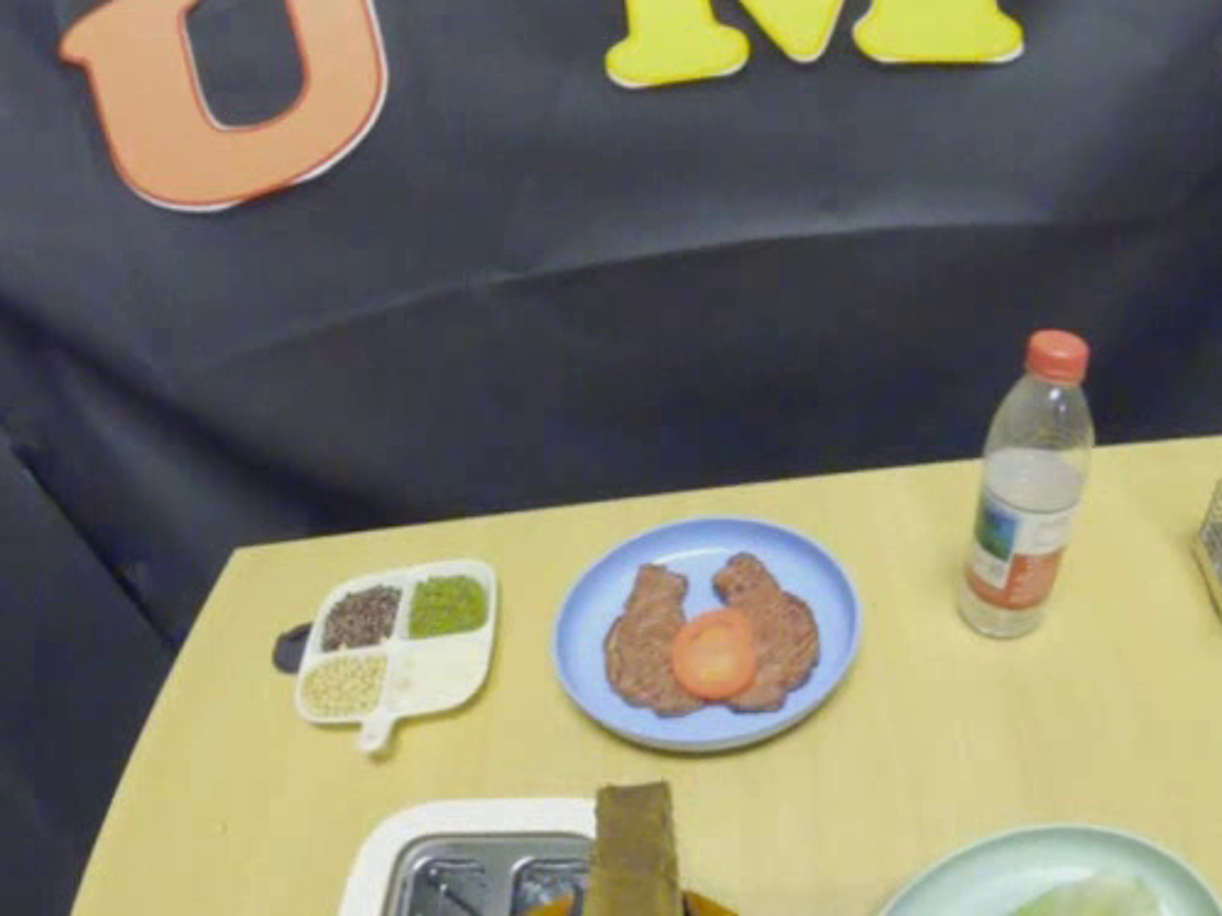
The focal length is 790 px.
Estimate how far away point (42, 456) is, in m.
0.657
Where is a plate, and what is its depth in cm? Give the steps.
Pixel: (691, 547)
Endpoints: (557, 634), (858, 634)
Apparent span = 858 - 557 = 301 px
True span ≈ 20.4 cm
Depth = focal length · true span / apparent span = 790 · 20.4 / 301 = 53.5 cm
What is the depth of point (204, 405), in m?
0.682
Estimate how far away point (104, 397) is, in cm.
65.7
